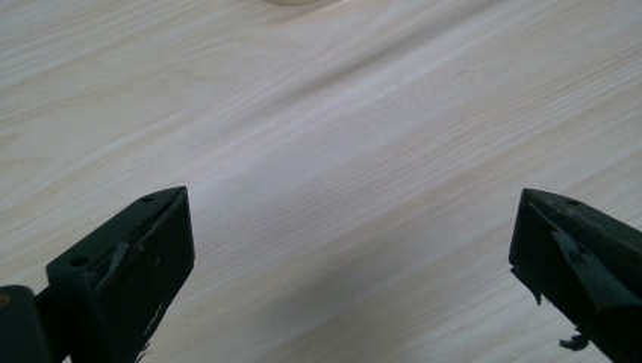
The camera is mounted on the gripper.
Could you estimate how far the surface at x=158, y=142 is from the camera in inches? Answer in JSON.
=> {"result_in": 6.5}
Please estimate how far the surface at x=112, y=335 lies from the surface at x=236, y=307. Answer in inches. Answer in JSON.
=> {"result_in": 3.4}
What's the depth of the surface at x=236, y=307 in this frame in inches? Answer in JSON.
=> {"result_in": 5.6}
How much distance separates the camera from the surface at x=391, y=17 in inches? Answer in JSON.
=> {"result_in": 7.0}
